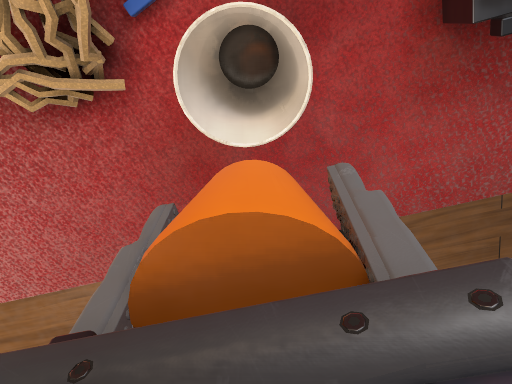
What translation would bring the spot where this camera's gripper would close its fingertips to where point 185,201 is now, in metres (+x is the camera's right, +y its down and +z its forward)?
(-0.094, 0.007, 0.314)

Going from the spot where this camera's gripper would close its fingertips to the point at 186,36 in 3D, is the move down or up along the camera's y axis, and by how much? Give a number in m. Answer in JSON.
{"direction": "up", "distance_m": 0.107}

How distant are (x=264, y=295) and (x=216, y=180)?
0.046 m

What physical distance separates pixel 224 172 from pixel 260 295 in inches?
2.13

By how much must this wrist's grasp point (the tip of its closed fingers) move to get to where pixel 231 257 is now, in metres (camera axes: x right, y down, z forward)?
(-0.005, 0.011, -0.067)

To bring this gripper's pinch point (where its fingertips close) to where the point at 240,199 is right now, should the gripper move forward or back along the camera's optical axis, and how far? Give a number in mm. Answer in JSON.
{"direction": "back", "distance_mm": 66}

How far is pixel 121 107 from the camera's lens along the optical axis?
41.5 cm

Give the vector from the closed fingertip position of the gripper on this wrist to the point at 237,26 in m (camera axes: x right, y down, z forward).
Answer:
(-0.019, -0.180, 0.213)

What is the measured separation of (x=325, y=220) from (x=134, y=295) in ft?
0.181

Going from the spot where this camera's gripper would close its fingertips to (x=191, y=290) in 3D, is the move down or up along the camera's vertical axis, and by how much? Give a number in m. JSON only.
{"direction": "down", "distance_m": 0.021}

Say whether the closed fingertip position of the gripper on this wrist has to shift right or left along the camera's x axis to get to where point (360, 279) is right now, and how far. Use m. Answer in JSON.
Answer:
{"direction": "right", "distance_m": 0.028}

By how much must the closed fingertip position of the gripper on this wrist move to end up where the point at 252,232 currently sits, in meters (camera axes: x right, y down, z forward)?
(0.000, 0.005, -0.070)

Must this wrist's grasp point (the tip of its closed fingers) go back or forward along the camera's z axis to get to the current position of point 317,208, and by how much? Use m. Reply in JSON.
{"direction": "back", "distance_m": 0.051}

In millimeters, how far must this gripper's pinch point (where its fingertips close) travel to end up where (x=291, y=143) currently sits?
288

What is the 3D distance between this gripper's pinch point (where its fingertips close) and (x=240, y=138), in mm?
126

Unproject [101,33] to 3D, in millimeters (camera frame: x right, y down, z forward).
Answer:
(-156, -160, 355)

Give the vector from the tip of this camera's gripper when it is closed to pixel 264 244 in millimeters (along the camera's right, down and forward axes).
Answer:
(3, 8, -69)

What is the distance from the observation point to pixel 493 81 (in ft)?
1.309

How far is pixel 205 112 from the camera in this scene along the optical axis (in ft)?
0.930

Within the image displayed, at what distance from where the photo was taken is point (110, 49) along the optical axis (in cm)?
38.7
